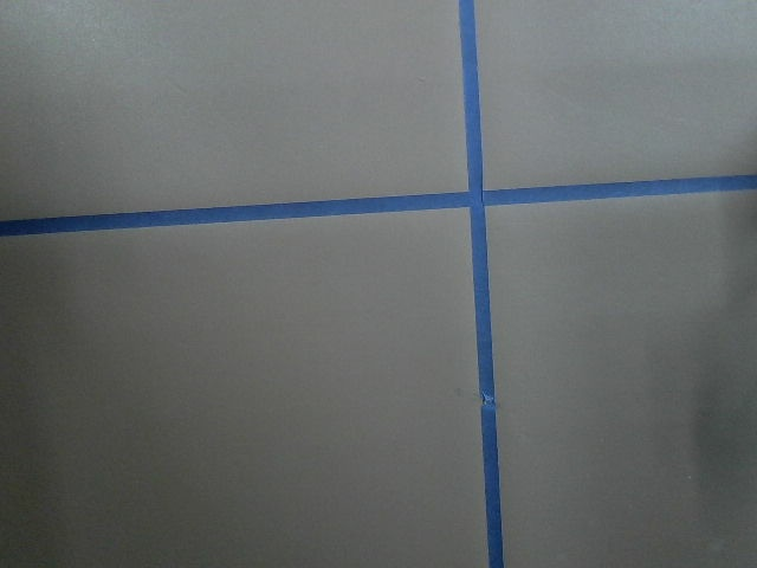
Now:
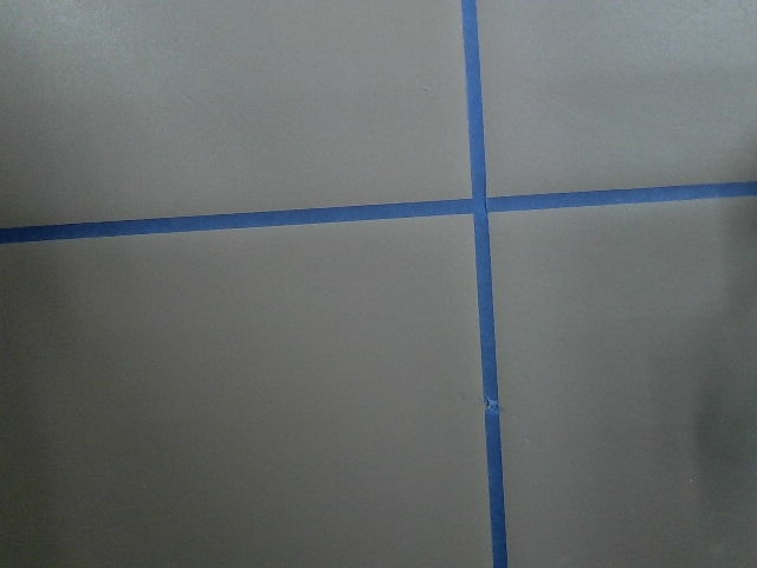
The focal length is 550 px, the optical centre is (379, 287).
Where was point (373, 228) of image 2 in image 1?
[367, 222]
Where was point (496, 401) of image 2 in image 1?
[492, 397]
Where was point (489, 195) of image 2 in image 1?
[485, 188]
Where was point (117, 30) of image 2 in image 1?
[107, 19]
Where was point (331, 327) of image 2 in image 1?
[325, 322]
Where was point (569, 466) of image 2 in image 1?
[566, 463]
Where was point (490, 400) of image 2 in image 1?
[486, 396]
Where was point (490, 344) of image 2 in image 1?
[486, 340]
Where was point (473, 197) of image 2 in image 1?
[470, 190]
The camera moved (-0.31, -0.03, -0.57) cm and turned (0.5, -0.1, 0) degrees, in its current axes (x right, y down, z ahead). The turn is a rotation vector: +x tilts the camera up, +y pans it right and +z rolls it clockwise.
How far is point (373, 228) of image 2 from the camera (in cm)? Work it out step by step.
In image 1: (367, 222)
Lens distortion: small
With the camera's turn undone = (367, 222) rotated by (-0.5, 0.1, 0) degrees = (368, 227)
Disparity in x = 368 - 373 = -5 px, too small to triangulate
Estimated depth ≈ 36.9 cm
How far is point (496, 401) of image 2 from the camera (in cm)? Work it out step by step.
In image 1: (492, 397)
Lens distortion: small
With the camera's turn undone = (492, 397) rotated by (-0.5, 0.1, 0) degrees = (493, 402)
Disparity in x = 493 - 496 = -3 px, too small to triangulate
Estimated depth ≈ 37.4 cm
